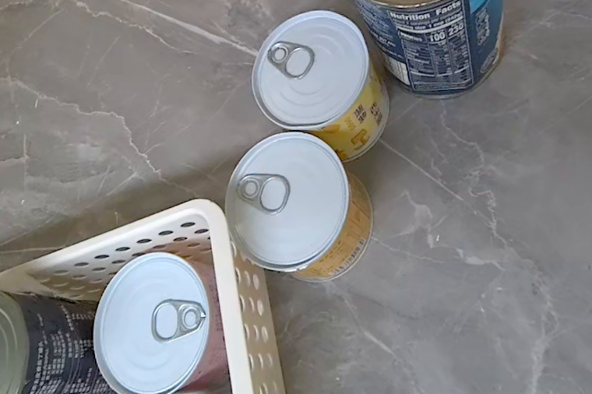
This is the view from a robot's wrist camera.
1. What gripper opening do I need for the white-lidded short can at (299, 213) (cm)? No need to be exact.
9
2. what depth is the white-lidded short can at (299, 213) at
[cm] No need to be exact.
30
